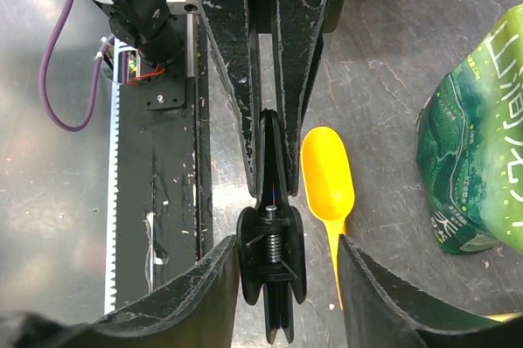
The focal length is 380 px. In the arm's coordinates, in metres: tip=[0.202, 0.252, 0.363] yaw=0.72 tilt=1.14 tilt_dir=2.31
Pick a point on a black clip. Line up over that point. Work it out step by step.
Black clip: pixel (270, 225)
Going straight down, the gripper lands at: (288, 244)
Error right in the picture: about -0.005 m
Error up in the picture: about 0.006 m
Picture right, in the arm's axes = (cos(yaw), sin(yaw)) = (cos(0.72), sin(0.72)) = (0.752, 0.659)
Picture up, in the arm's axes = (-sin(yaw), cos(yaw)) = (-0.659, 0.752)
Move = error right * picture right + error up * picture up = -0.005 * (0.752, 0.659) + 0.006 * (-0.659, 0.752) = (-0.008, 0.001) m
Goal = tip + move = (0.202, 0.252) + (-0.008, 0.001) = (0.194, 0.253) m
Length of the move = sqrt((-0.008)^2 + 0.001^2) = 0.008 m
Lined up to begin with (within 0.02 m)? 0.008 < 0.02, so yes
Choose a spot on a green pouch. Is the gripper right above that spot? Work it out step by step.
Green pouch: pixel (504, 120)
Going straight down, the gripper lands at: (288, 244)
Error right in the picture: about 0.188 m
Error up in the picture: about 0.134 m
Picture right, in the arm's axes = (cos(yaw), sin(yaw)) = (cos(0.72), sin(0.72)) = (0.752, 0.659)
Picture up, in the arm's axes = (-sin(yaw), cos(yaw)) = (-0.659, 0.752)
Move = error right * picture right + error up * picture up = 0.188 * (0.752, 0.659) + 0.134 * (-0.659, 0.752) = (0.053, 0.225) m
Goal = tip + move = (0.202, 0.252) + (0.053, 0.225) = (0.255, 0.477) m
Length of the move = sqrt(0.053^2 + 0.225^2) = 0.231 m
Lined up (within 0.02 m)? 0.231 >= 0.02, so no
